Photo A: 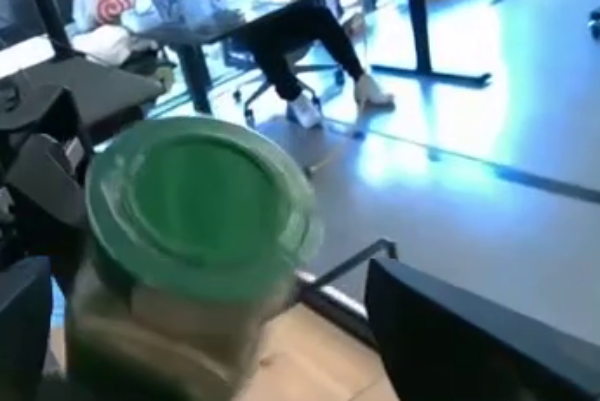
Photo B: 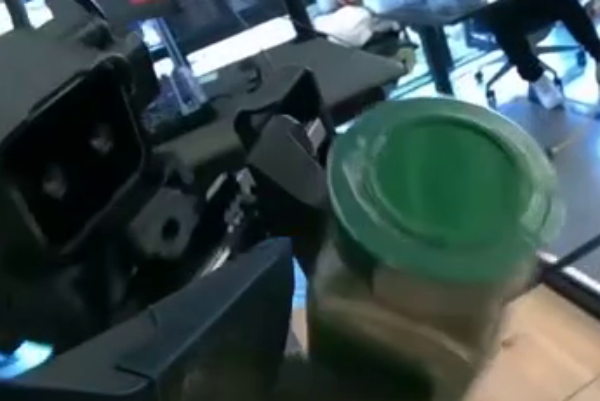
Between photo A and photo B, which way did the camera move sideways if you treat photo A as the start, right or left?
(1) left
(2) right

1

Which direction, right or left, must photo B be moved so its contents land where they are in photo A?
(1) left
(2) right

1

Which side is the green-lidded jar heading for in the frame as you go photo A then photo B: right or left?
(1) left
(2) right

2

